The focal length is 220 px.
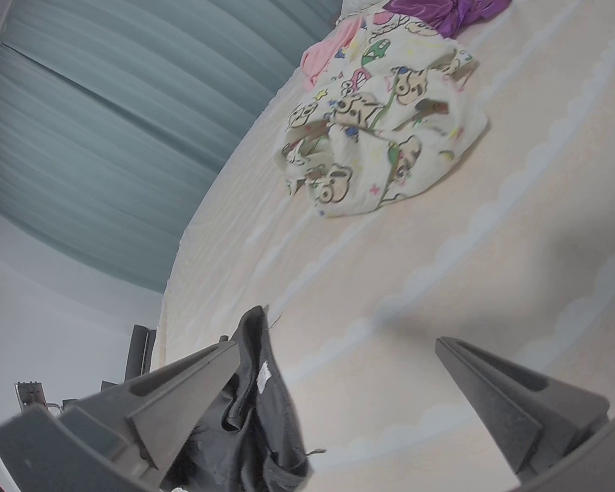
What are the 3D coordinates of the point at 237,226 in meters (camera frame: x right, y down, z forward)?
(-0.157, -0.041, 0.473)

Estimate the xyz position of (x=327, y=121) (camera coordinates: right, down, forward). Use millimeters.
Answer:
(17, -121, 191)

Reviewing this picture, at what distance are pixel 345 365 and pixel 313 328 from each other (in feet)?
0.156

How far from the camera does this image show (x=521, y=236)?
0.283 ft

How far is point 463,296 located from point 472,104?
5.19 inches

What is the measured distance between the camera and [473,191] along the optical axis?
0.116 meters

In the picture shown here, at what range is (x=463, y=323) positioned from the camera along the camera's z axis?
99 millimetres

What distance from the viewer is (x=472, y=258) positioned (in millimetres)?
106

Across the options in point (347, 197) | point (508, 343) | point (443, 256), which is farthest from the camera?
point (347, 197)

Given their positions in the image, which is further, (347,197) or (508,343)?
(347,197)

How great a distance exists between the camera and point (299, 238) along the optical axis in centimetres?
25.5

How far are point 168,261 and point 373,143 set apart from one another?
237.1 cm

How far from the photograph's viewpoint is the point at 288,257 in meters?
0.258

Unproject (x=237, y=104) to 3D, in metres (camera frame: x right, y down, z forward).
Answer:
(-0.470, -0.900, 1.221)

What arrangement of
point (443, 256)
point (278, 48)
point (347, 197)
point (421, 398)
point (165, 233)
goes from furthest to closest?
point (165, 233) → point (278, 48) → point (347, 197) → point (443, 256) → point (421, 398)

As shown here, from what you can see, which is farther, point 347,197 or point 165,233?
point 165,233

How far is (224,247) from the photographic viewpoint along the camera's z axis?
0.487 meters

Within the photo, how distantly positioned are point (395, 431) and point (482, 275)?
106 millimetres

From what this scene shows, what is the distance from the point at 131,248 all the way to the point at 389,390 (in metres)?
2.458

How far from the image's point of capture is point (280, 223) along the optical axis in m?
0.309

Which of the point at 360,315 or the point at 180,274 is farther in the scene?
the point at 180,274

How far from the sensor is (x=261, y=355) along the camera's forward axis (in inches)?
8.73

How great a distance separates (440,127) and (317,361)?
0.662 ft
